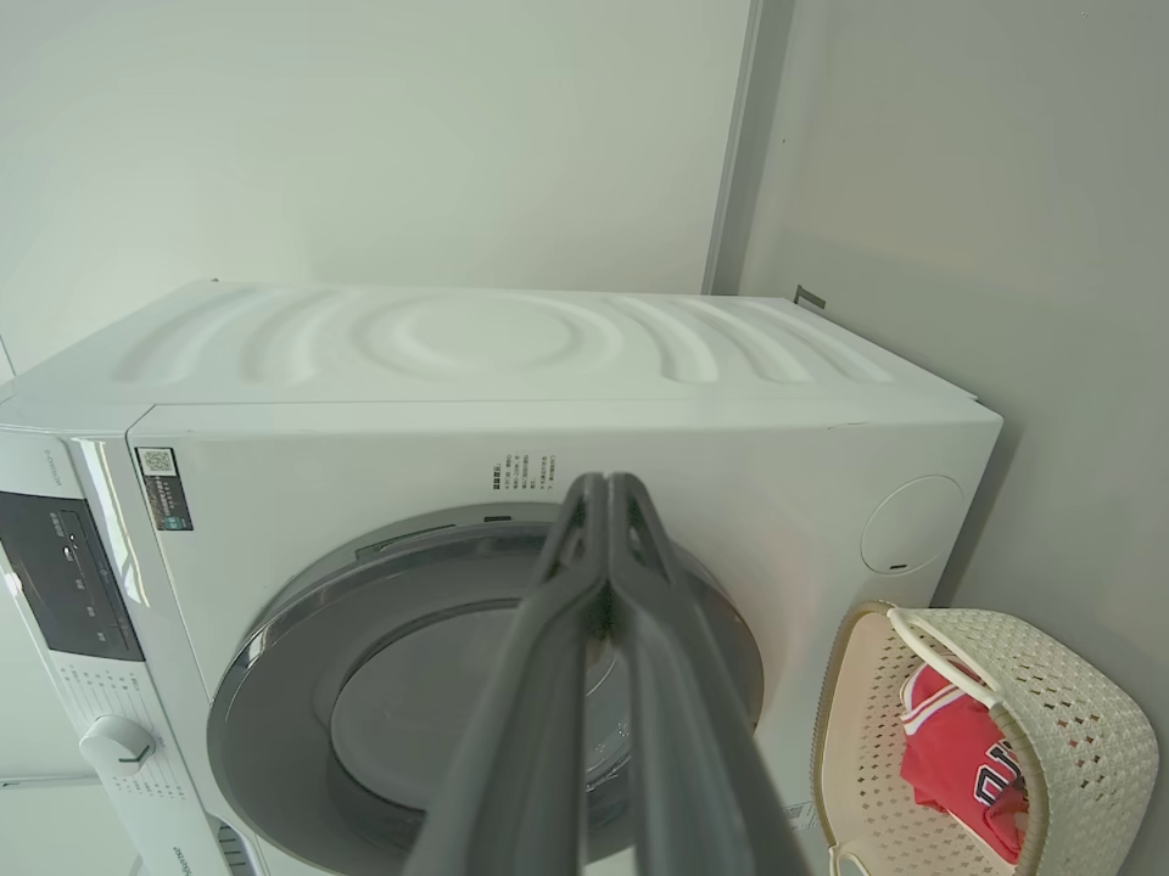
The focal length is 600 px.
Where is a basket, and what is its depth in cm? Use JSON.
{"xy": [1075, 728], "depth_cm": 39.1}
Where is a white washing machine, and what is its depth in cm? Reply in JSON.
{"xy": [269, 476], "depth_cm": 41.4}
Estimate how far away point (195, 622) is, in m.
0.46
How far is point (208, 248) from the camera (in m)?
0.87
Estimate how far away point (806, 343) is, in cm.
65.7
